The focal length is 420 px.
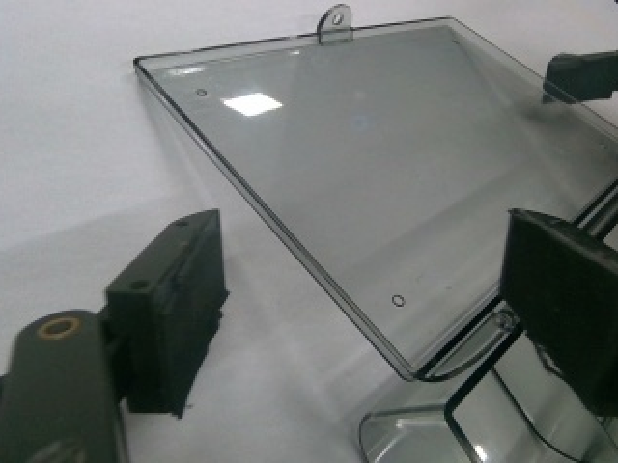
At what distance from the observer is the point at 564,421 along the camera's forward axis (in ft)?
0.503

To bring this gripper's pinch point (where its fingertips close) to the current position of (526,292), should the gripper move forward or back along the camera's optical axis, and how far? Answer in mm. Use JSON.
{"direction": "back", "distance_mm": 25}

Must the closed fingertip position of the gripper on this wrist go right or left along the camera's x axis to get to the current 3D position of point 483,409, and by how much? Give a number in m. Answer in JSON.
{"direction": "right", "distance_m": 0.046}

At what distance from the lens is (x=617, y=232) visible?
0.751ft

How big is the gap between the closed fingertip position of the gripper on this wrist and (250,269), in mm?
35

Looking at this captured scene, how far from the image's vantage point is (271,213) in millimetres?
136

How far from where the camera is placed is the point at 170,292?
6.6 cm

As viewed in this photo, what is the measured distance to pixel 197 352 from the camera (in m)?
0.080

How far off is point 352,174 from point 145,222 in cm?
7.7

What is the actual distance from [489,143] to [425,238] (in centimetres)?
8.1

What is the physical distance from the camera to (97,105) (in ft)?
0.416

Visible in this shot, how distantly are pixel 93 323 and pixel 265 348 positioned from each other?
6.3 centimetres

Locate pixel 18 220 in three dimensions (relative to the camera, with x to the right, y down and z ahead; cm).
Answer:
(-7.2, -0.3, 10.5)

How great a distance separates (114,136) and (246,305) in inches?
2.50

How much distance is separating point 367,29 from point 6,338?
0.626 feet

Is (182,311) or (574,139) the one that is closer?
(182,311)

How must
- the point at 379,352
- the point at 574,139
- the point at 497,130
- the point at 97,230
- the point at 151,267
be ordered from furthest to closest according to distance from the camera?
the point at 574,139, the point at 497,130, the point at 379,352, the point at 97,230, the point at 151,267

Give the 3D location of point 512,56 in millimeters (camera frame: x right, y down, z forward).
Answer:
(130, -111, 262)

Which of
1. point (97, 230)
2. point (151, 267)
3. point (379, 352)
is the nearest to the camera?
point (151, 267)

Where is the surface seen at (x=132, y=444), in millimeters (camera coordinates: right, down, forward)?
(-40, 48, 94)

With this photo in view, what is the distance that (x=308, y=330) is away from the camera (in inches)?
4.96

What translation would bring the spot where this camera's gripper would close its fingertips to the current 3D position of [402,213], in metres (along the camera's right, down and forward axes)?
(0.023, -0.009, 0.051)

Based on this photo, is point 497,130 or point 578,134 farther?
point 578,134

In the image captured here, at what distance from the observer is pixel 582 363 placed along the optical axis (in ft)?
0.231

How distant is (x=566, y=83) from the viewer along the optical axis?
23.0 cm

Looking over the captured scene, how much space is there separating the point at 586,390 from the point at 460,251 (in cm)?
10.1

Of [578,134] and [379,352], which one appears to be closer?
[379,352]
